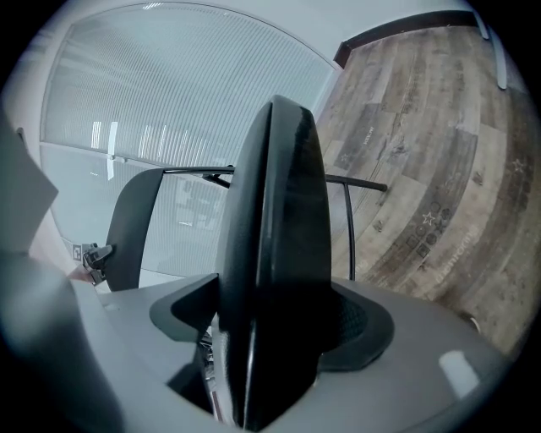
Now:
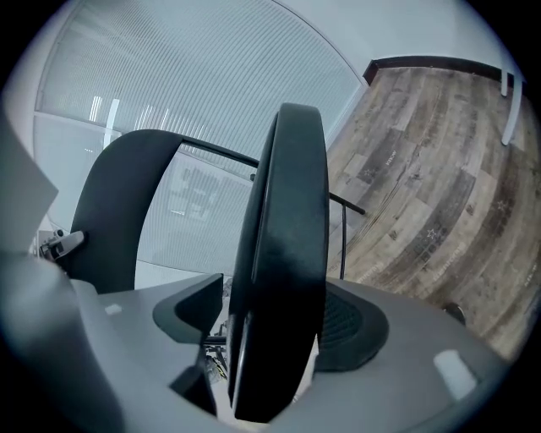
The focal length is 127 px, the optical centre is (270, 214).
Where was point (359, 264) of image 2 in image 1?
[340, 264]
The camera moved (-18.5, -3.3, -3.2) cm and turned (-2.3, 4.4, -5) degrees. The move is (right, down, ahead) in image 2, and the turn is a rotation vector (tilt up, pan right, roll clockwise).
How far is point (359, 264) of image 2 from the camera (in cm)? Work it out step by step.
Same point in image 1: (340, 264)
Lens distortion: too large to triangulate
Depth by eye ≈ 47.8 cm
